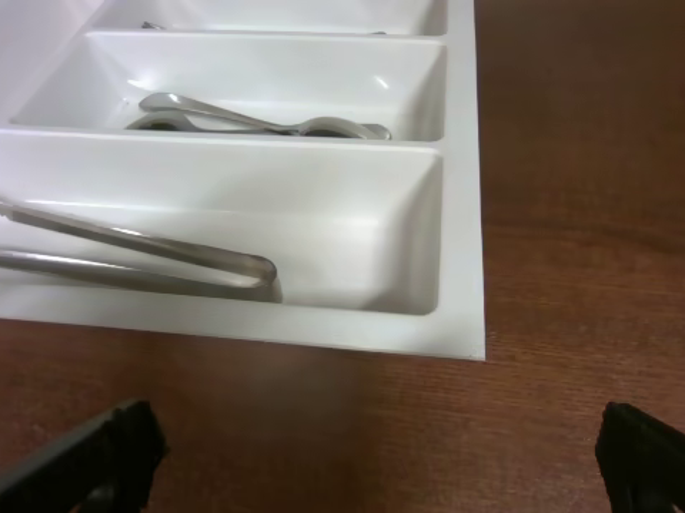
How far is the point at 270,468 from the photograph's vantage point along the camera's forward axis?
0.630 ft

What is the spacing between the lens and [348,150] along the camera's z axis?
0.757 ft

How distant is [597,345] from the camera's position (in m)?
0.209

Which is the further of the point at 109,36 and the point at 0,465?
the point at 109,36

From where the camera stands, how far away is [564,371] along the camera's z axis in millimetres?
204

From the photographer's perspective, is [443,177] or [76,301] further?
[443,177]

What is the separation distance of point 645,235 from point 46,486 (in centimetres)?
27.7

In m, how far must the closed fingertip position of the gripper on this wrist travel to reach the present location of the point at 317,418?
0.115

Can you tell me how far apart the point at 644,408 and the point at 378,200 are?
0.158m

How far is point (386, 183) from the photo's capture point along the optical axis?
0.240 m

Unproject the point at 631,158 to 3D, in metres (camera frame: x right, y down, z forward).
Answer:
(0.183, -0.062, 0.279)

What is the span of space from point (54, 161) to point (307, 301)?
0.166 m

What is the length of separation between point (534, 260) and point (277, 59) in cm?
21.0

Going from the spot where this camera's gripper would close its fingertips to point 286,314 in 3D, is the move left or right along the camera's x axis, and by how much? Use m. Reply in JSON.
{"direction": "left", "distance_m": 0.027}

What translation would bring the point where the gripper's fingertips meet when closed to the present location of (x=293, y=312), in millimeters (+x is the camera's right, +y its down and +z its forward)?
(-24, -14, 79)

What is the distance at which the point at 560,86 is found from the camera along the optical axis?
32.8cm

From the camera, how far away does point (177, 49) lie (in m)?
0.319

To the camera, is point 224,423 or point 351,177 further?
point 351,177

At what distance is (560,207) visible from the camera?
0.260 metres

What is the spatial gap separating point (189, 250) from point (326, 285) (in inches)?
3.04

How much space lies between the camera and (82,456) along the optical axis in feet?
0.245

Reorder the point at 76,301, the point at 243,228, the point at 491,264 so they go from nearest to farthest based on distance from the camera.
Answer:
1. the point at 76,301
2. the point at 491,264
3. the point at 243,228

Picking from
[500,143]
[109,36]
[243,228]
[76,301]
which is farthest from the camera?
[109,36]

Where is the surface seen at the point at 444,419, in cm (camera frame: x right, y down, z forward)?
(4.4, 7.0, 19.7)

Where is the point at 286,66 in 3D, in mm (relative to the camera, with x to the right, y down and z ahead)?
(-37, -128, 314)

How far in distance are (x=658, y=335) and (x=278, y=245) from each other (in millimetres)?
195

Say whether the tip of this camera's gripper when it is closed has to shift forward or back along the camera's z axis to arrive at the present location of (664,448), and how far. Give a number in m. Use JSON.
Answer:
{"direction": "back", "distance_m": 0.025}
